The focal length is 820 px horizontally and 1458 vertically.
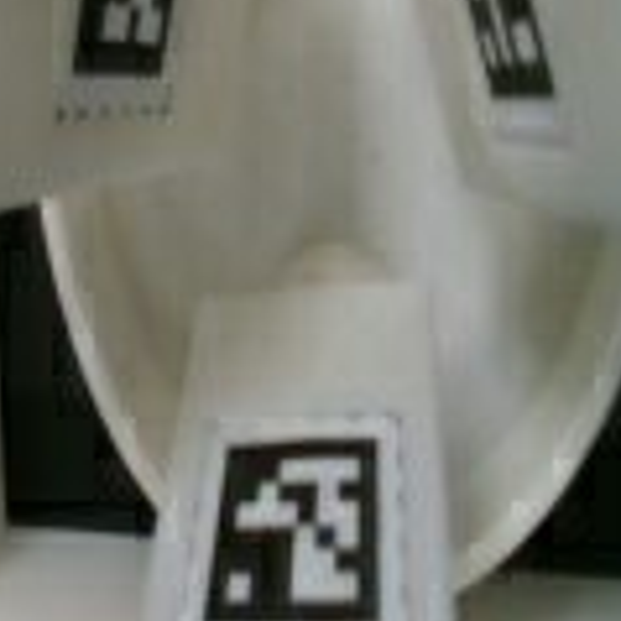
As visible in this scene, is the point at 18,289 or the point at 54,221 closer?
the point at 54,221

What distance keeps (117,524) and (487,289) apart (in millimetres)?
84

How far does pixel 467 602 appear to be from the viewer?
160 mm

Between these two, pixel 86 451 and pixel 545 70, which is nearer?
pixel 545 70

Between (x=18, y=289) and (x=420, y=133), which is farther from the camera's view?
(x=18, y=289)

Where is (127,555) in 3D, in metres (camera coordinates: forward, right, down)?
(0.171, -0.039, 0.029)

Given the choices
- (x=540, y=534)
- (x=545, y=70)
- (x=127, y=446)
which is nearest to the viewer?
(x=545, y=70)

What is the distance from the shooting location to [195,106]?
12.4 cm

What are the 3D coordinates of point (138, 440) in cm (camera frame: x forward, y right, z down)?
(14.1, -3.0, 1.3)

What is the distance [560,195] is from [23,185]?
2.34 inches

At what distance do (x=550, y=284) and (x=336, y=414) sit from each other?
0.064 m

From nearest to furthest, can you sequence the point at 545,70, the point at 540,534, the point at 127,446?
1. the point at 545,70
2. the point at 127,446
3. the point at 540,534

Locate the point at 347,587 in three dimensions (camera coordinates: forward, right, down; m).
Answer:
(0.087, 0.004, 0.016)

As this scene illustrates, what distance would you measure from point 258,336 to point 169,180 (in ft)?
0.178

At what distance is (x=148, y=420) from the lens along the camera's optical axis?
14.6 cm

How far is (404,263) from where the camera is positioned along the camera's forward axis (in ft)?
0.505

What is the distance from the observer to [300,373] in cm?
10.7

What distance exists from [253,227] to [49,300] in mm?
49

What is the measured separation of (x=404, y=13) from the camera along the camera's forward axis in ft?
0.491

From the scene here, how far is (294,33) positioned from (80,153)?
0.203 ft

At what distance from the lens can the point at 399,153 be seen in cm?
15.3

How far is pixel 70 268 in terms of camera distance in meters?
0.143

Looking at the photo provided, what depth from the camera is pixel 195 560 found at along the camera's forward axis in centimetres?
9.0
